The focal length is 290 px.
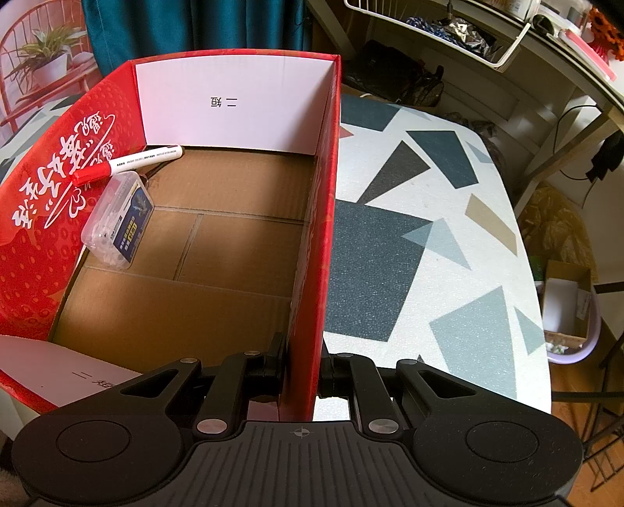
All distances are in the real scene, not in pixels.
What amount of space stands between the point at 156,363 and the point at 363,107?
1.453 feet

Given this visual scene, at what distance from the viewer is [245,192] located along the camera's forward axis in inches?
9.57

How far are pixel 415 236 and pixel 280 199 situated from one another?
13.4 cm

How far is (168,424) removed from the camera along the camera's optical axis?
54mm

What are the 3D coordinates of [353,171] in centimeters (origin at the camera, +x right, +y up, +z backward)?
(6.4, 10.8, -30.8)

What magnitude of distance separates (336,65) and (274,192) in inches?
4.70

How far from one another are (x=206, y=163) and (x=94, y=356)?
0.196 m

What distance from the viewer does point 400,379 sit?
80 mm

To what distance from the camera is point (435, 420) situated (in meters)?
0.053

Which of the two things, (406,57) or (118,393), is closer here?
(118,393)

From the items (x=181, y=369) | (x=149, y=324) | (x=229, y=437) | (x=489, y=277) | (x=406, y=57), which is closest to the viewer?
(x=229, y=437)

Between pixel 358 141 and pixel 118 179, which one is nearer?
pixel 118 179

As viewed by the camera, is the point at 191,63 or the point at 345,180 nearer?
the point at 191,63

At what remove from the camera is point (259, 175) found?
0.829ft

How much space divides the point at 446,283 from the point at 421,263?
0.098ft

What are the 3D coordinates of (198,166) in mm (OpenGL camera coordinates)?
(-93, 97, -254)

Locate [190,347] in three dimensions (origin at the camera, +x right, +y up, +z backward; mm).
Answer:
(-68, -51, -175)

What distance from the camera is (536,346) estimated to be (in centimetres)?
20.6

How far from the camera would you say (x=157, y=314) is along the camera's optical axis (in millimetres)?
185

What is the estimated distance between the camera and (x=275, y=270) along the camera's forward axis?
20.8cm

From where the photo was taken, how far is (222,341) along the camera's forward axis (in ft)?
0.585

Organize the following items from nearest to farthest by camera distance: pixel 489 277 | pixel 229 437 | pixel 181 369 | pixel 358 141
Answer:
pixel 229 437 → pixel 181 369 → pixel 489 277 → pixel 358 141

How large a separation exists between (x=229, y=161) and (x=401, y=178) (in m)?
0.193
